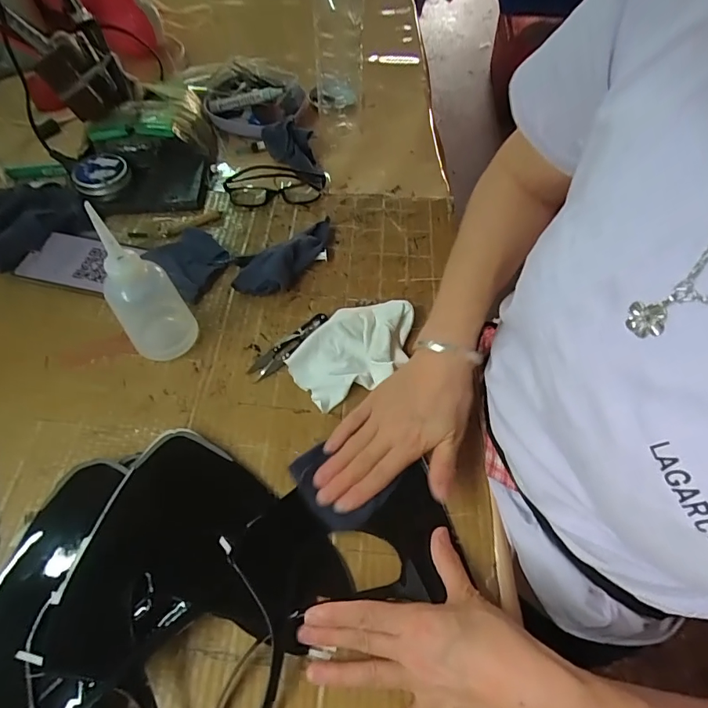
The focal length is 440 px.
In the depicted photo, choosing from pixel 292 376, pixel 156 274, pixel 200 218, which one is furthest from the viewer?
pixel 200 218

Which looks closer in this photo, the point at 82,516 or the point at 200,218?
the point at 82,516

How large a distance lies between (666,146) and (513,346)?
0.164 meters

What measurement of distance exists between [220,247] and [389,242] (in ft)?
0.679

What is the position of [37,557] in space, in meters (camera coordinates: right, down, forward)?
(-0.241, 0.155, 0.337)

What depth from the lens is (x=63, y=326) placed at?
479 mm

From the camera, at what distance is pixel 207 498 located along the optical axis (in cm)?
37.3

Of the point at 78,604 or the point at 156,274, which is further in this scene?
the point at 156,274

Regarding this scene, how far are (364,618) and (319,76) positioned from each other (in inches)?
26.48

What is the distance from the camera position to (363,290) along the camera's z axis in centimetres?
51.4

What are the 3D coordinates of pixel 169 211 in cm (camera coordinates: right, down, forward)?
(-24.1, -18.6, 57.7)

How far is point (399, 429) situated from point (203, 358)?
0.223 m

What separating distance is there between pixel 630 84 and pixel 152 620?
44.3cm

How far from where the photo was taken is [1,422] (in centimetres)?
42.3

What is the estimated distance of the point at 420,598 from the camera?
1.104ft

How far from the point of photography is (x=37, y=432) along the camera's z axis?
0.418 metres

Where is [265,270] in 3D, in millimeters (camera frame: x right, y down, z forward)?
(-100, -95, 501)

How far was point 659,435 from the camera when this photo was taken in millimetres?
202

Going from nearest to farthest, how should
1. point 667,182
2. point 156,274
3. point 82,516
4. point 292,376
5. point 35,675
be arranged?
1. point 667,182
2. point 35,675
3. point 82,516
4. point 156,274
5. point 292,376

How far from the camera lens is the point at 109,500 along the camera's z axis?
1.191 feet

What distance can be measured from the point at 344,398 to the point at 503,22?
2.427 metres

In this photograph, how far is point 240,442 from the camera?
1.370 feet

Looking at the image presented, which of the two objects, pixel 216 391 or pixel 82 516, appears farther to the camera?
pixel 216 391
